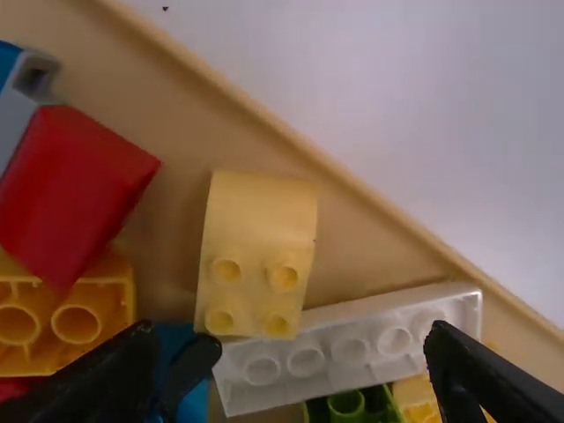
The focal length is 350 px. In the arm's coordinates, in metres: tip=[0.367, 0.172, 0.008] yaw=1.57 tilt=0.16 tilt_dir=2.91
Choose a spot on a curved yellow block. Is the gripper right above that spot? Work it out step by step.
Curved yellow block: pixel (256, 256)
Going straight down, the gripper lands at: (290, 318)
Offset right in the picture ≈ -0.009 m
Offset up in the picture ≈ 0.021 m
Picture right, in the arm's axes = (cos(yaw), sin(yaw)) = (cos(1.57), sin(1.57)) = (0.001, 1.000)
Picture up, in the arm's axes = (-sin(yaw), cos(yaw)) = (-1.000, 0.001)
Move = offset right · picture right + offset up · picture up = -0.009 · (0.001, 1.000) + 0.021 · (-1.000, 0.001) = (-0.021, -0.009) m
New position = tip + move = (0.367, 0.172) + (-0.021, -0.009) = (0.346, 0.163) m
Length of the move = √((-0.021)² + (-0.009)²) = 0.023 m
Lined up (within 0.02 m)? 0.023 ≥ 0.02, so no
